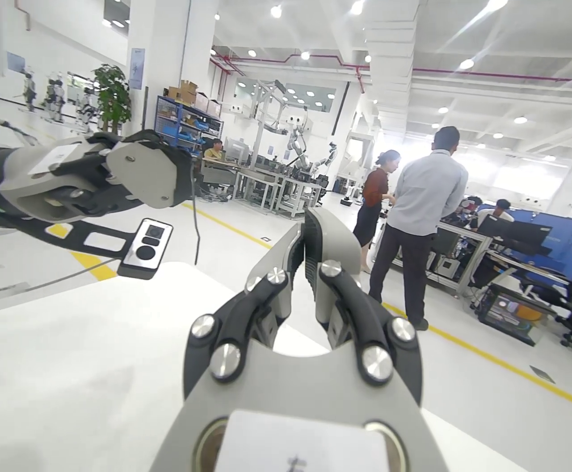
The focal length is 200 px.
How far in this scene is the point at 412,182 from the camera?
1589 millimetres

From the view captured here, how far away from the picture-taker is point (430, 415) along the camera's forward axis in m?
0.432

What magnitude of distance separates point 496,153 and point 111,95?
930.3cm

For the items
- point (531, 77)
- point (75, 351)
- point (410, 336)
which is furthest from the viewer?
point (531, 77)

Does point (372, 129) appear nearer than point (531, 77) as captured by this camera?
No

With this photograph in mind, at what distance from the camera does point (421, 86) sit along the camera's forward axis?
16.463 feet

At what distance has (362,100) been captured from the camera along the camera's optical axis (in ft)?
20.516

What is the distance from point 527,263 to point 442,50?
444.6cm

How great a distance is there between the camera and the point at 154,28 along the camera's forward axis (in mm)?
3870

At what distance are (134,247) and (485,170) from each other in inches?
296.70

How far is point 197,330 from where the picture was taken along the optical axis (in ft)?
0.214

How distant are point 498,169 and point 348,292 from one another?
7537mm

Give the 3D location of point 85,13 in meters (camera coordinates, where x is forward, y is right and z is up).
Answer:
(4.446, -4.990, 4.751)

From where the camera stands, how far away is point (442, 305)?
96.80 inches

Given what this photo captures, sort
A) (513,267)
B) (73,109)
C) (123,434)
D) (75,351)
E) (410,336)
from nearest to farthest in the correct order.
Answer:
(410,336) < (123,434) < (75,351) < (513,267) < (73,109)

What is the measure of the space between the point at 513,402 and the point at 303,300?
5.412 feet

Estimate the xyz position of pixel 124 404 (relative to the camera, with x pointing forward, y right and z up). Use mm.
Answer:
(281, -255, -261)

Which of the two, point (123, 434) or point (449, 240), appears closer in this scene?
point (123, 434)

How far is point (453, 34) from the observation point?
149.37 inches

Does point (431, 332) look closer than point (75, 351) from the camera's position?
No

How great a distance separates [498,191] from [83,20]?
35.907 ft

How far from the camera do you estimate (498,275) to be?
8.321ft

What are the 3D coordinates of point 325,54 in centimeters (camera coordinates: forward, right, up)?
(550.2, 61.7, 460.3)
